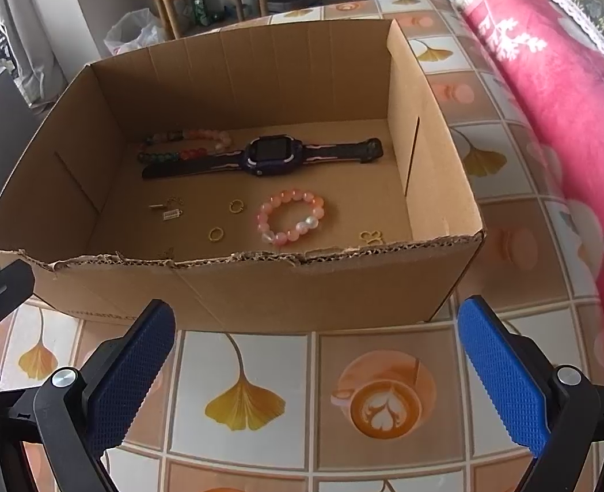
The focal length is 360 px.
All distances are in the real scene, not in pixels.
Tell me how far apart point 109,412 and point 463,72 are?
438 mm

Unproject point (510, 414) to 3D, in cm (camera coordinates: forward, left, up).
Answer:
(7.0, -5.0, -4.4)

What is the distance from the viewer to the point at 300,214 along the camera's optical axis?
0.910 feet

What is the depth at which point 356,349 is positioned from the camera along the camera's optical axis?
8.75 inches

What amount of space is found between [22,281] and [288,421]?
0.548 feet

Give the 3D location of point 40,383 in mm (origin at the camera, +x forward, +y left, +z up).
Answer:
(221, 219, -122)

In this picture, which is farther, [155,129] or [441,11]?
[441,11]

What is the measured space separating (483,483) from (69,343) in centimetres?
31.7

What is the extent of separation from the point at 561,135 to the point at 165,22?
4.918 feet

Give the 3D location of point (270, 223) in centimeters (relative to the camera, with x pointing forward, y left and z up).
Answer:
(27.5, 2.5, 1.7)

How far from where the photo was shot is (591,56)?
316mm

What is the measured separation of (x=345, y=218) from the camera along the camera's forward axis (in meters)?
0.273

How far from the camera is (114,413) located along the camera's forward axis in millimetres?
70

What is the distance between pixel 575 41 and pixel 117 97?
23.79 inches

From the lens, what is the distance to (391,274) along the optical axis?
154mm

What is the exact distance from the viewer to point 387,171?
293 millimetres

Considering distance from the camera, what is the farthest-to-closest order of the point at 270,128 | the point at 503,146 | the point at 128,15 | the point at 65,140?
the point at 128,15
the point at 270,128
the point at 503,146
the point at 65,140

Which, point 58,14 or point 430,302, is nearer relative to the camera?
point 430,302

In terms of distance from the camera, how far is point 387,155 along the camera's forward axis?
30.2cm

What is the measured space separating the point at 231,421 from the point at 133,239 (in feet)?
0.568

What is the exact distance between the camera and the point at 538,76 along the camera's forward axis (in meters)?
0.334

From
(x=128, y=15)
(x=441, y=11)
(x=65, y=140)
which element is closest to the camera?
(x=65, y=140)

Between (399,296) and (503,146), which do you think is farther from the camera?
(503,146)
